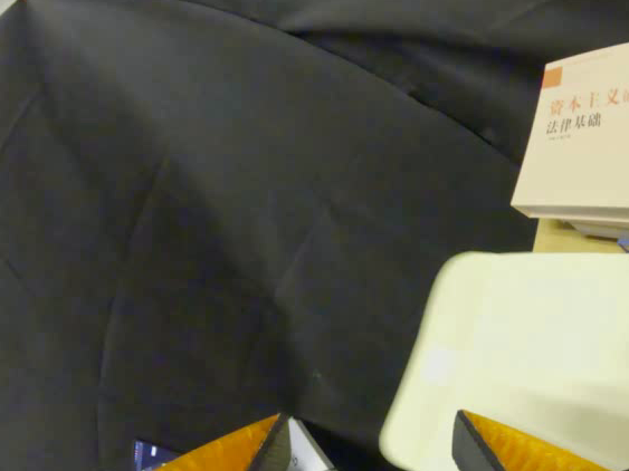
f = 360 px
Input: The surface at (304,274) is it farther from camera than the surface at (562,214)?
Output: Yes.
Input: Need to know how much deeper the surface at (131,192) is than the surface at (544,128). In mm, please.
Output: 277 millimeters.
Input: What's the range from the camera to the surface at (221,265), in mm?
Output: 711 millimeters.
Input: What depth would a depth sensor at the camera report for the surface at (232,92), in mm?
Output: 665 millimeters.
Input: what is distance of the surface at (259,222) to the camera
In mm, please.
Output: 713 millimeters.
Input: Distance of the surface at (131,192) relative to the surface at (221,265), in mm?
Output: 256 millimeters.
